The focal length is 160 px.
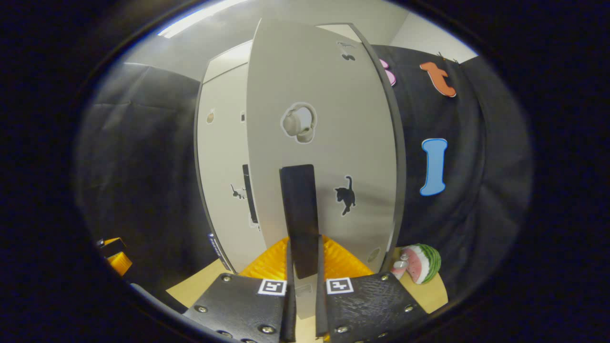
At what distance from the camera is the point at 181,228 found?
23.12 inches

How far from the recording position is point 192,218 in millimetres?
684

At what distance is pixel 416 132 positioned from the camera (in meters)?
0.54

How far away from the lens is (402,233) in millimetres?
644

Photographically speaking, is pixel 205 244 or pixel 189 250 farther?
pixel 205 244

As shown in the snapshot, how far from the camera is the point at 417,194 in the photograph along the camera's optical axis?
0.59 meters

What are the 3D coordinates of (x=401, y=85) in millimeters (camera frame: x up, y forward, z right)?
(494, 505, 468)

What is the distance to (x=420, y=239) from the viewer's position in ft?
2.01

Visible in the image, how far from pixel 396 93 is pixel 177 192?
49.88 inches

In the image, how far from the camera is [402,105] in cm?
53.3

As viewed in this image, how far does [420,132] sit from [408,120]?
3.30 inches

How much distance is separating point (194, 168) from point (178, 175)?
0.432ft

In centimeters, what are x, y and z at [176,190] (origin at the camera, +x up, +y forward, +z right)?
(-9.4, 61.1, -71.4)

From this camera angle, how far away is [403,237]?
64.7 cm

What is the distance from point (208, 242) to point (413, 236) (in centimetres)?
123.8

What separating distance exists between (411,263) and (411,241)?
0.36 meters

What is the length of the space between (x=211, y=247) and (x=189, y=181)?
19.85 inches

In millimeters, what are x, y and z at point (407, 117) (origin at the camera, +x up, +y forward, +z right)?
(303, 540, 467)

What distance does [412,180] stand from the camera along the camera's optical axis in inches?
23.19
